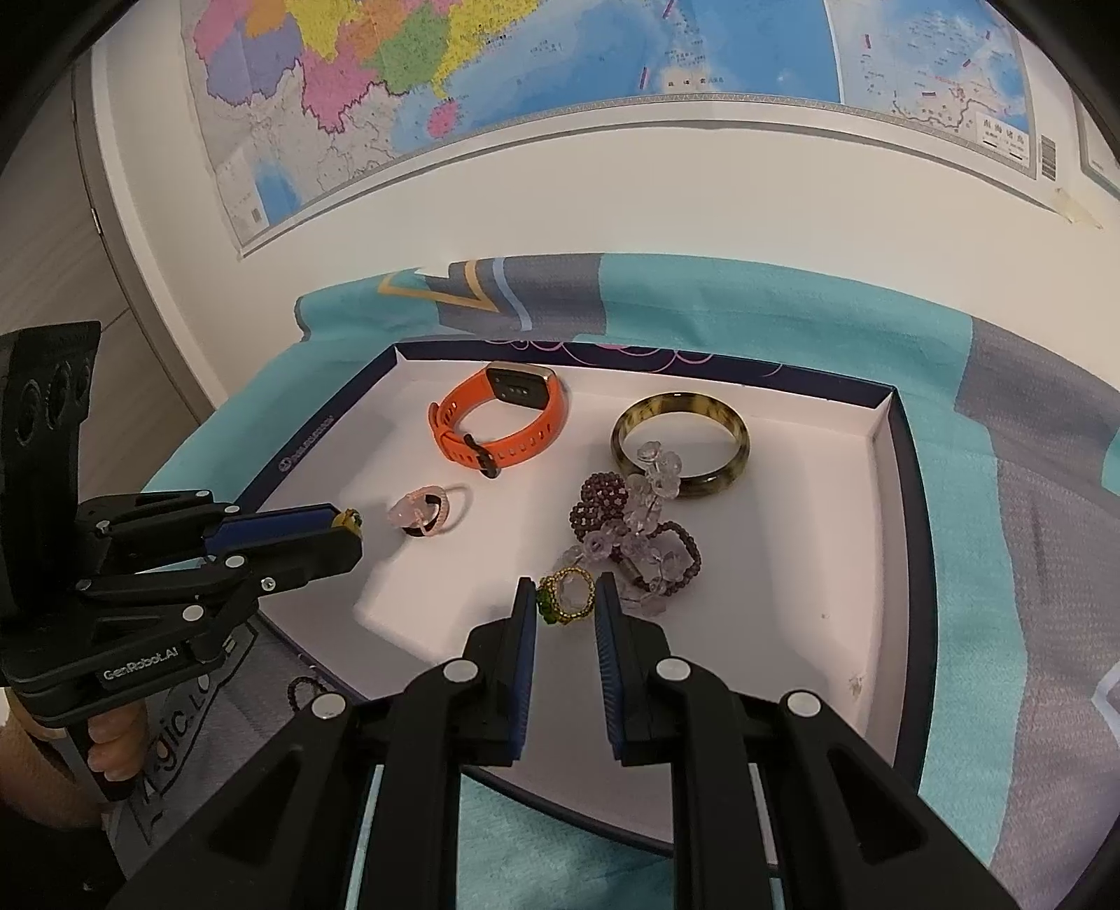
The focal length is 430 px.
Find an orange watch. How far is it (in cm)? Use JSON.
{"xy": [515, 383], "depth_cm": 22.3}
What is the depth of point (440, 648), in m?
0.145
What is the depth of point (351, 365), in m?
0.344
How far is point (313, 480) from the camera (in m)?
0.215
